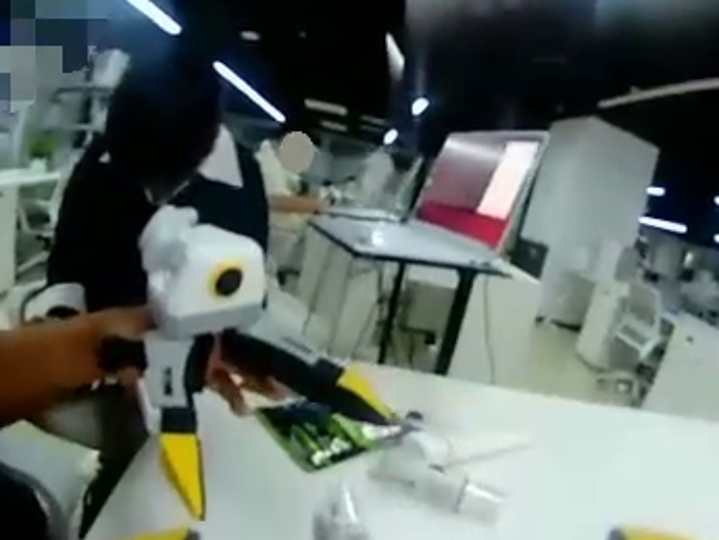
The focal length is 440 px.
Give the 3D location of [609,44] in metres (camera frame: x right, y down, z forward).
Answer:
(1.934, -1.962, 2.824)

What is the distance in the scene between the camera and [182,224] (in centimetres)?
28.9

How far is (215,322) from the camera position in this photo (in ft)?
0.960

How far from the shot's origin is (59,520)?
14.37 inches

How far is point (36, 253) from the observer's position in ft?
9.226

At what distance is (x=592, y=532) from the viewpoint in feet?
1.085

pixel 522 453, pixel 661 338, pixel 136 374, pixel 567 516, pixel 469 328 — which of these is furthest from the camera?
pixel 661 338

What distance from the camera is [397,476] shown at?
363mm

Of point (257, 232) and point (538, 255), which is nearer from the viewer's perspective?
point (257, 232)

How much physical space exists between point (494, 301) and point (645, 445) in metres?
1.548

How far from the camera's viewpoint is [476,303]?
2097 mm

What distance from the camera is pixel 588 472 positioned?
1.471 ft

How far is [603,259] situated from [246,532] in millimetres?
4357

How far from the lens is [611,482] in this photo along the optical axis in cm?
43.0

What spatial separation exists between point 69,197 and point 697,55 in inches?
144.79

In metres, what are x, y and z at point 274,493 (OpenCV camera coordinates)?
(-0.077, 0.186, 0.334)

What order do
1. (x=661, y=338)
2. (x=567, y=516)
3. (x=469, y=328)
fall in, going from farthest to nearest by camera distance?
1. (x=661, y=338)
2. (x=469, y=328)
3. (x=567, y=516)

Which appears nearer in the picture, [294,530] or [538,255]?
[294,530]

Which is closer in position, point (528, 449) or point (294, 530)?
point (294, 530)

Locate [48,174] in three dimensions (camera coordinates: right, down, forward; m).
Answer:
(-2.442, -0.870, 2.763)

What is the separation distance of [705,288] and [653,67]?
3243 millimetres

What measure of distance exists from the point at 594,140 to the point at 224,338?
17.410 feet

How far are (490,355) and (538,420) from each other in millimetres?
1556
